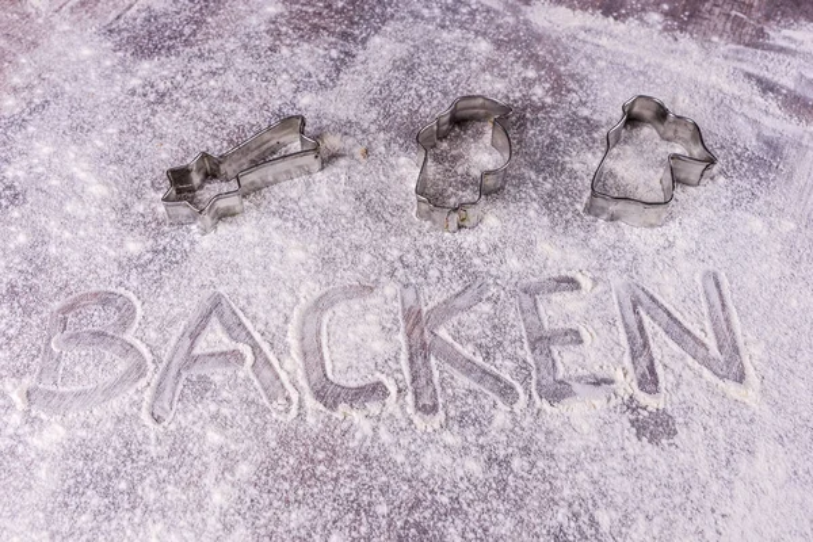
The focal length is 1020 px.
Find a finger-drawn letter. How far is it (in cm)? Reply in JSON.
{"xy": [220, 359], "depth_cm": 41.6}
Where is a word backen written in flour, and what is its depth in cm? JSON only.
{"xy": [416, 348], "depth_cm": 41.8}
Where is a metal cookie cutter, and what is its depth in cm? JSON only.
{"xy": [240, 170], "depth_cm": 46.6}
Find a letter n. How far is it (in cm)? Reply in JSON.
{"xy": [680, 334], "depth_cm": 42.1}
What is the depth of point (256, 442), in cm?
39.9
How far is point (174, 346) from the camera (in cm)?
41.9
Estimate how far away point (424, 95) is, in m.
0.50
